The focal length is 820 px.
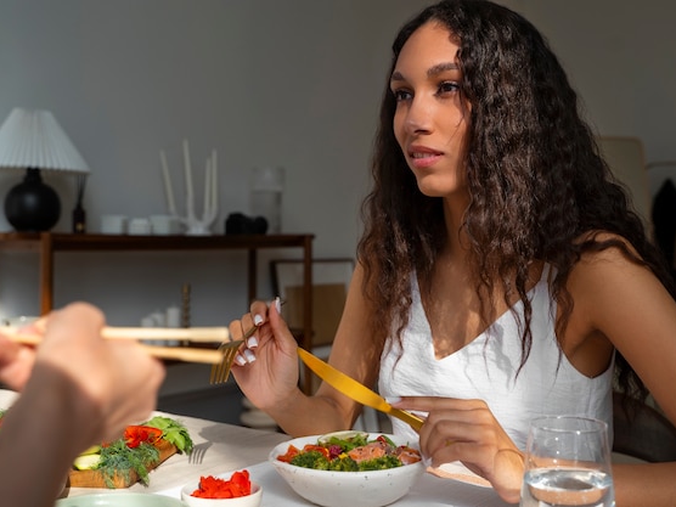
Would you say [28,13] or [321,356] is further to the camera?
[321,356]

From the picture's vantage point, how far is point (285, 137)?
434 cm

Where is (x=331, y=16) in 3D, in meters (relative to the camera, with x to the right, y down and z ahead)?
(-0.04, -1.32, 4.59)

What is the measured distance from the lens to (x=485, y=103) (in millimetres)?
1452

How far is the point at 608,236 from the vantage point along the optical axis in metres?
1.39

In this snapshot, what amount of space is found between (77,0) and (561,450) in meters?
3.23

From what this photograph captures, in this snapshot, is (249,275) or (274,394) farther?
(249,275)

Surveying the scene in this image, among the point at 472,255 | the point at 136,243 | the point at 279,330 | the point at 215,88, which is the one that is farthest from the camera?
the point at 215,88

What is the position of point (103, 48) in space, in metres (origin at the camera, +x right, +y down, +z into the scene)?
(-1.00, -0.88, 3.54)

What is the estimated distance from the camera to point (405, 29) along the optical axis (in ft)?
5.25

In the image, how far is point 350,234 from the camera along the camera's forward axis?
4.74 metres

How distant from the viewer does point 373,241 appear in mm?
1729

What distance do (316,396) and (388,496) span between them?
0.56 m

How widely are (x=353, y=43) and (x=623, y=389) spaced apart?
349 centimetres

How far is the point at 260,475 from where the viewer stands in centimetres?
115

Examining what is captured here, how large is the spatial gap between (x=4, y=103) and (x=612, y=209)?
8.48 feet

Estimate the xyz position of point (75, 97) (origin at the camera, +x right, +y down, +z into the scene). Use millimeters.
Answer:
(-1094, -650, 3457)

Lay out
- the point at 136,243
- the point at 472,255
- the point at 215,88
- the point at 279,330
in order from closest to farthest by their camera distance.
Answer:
the point at 279,330
the point at 472,255
the point at 136,243
the point at 215,88

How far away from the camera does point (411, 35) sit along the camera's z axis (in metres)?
1.54

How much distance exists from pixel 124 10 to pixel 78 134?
0.60 metres

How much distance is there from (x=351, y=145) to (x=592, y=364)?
3.35 m

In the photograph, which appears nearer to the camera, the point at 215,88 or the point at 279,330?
the point at 279,330

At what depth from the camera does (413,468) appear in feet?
3.36
